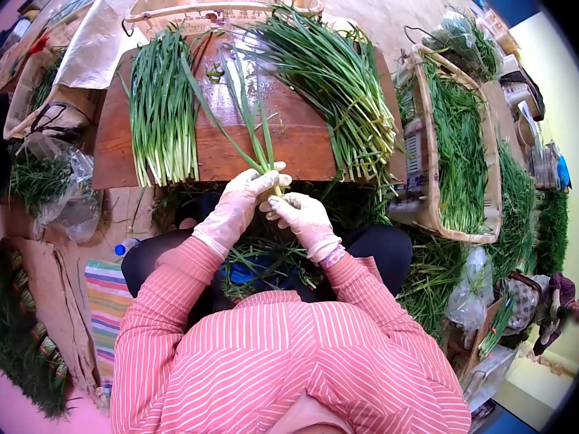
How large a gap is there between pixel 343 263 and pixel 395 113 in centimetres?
41.0

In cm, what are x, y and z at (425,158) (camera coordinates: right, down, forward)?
(40.0, -17.0, 54.7)

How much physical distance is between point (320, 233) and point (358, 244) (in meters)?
0.134

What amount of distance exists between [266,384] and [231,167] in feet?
1.252

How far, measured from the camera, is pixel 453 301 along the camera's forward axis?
0.855 meters

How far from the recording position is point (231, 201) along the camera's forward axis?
316 millimetres

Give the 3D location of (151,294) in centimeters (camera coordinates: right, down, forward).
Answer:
(-18.4, 10.6, 24.5)

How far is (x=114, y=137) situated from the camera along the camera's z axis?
38.4cm

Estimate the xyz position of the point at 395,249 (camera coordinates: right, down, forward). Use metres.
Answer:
(0.199, 0.060, 0.381)

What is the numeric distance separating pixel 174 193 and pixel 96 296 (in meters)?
0.609

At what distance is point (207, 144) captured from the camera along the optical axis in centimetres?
41.8

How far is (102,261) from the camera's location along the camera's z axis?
0.647 m

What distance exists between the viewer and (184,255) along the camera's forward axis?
281 millimetres

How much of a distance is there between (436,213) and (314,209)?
1.253 ft

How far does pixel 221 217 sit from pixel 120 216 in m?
0.694

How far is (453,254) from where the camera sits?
851 mm

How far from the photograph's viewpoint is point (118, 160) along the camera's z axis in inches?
15.20

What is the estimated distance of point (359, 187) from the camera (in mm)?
764
